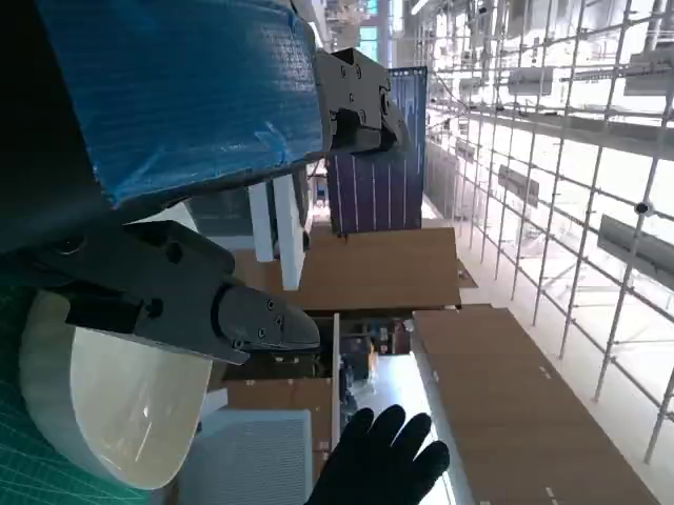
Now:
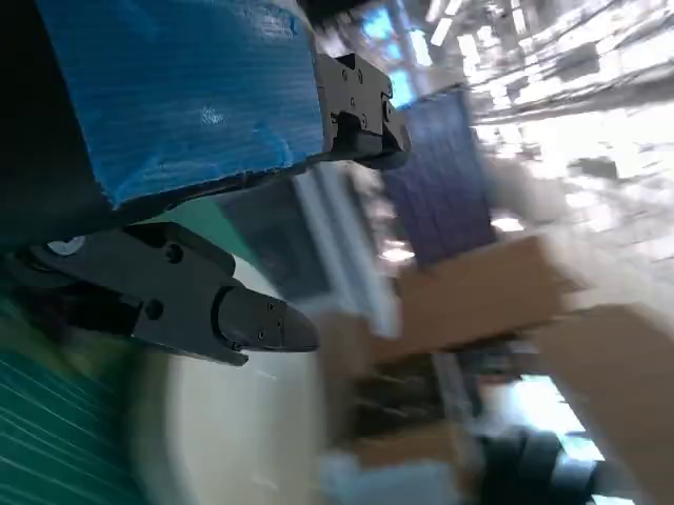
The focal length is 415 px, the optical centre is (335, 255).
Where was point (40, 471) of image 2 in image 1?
out of view
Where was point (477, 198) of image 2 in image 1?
[409, 183]
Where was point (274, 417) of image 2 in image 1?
[167, 357]
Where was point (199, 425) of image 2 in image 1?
[90, 356]
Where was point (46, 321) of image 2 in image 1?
out of view
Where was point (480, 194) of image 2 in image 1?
[413, 180]
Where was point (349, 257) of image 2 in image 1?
[274, 207]
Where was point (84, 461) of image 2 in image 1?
out of view
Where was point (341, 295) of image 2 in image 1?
[258, 242]
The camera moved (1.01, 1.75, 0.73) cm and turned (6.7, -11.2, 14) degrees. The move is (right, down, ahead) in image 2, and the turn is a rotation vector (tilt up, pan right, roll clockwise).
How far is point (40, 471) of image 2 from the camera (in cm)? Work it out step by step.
Match in image 1: out of view, so can't triangulate
Depth by eye ≈ 20.0 cm
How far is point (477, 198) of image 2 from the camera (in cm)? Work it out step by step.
Match in image 1: (409, 183)
Lens distortion: small
With the camera's turn undone = (409, 183) rotated by (-6.7, 11.2, -14) degrees = (479, 203)
Shift in y = 203 - 198 = 5 px, too small to triangulate
Depth by eye ≈ 160.5 cm
